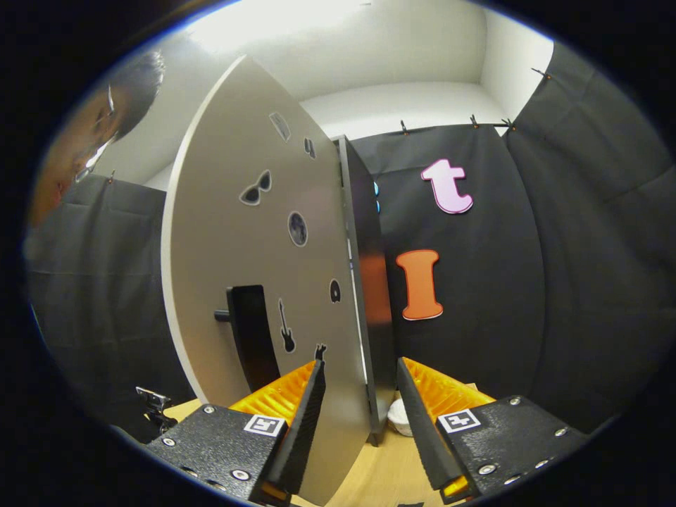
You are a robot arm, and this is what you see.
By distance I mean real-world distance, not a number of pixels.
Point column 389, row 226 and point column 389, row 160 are 9.8in apart.
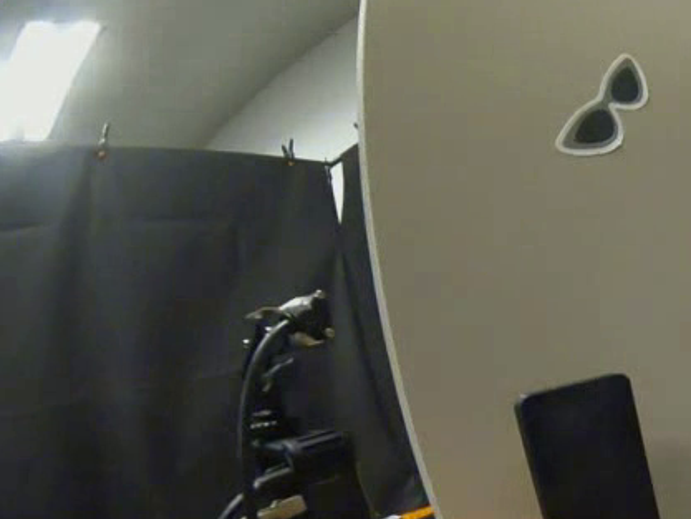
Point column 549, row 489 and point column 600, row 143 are 4.7in apart.
